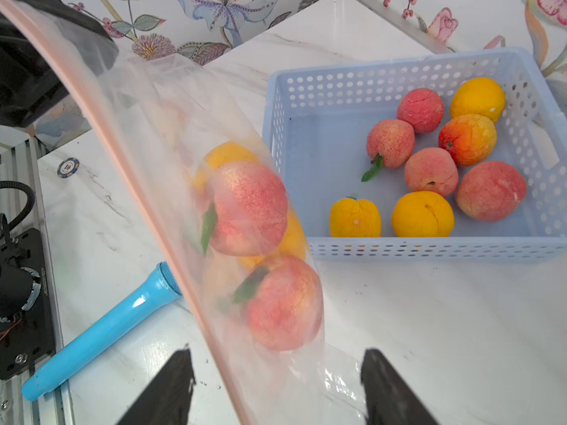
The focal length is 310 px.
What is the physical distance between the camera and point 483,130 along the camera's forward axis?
370mm

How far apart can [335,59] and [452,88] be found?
211 mm

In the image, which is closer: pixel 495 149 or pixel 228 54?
pixel 495 149

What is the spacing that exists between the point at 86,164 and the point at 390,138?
51.7cm

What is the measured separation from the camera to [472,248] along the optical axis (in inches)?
12.71

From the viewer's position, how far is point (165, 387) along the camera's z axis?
0.079m

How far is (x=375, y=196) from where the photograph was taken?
42.1 centimetres

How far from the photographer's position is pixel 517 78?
0.391 meters

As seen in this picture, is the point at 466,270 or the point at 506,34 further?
the point at 506,34

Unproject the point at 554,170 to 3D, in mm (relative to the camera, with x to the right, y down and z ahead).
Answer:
(296, -43, 341)

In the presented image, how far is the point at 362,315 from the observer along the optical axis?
0.364 meters

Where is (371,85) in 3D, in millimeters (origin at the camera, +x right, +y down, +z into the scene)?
(127, -173, 440)

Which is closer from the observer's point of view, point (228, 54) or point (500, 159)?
point (500, 159)

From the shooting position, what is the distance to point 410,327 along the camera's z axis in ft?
1.152

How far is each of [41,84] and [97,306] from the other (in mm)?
361

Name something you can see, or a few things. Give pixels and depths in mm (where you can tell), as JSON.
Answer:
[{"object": "peaches", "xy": [250, 208]}, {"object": "basket", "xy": [404, 71], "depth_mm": 417}, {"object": "table", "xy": [509, 336], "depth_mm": 334}]

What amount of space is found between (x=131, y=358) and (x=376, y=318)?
0.301 meters

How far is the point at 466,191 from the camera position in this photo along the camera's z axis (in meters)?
0.365
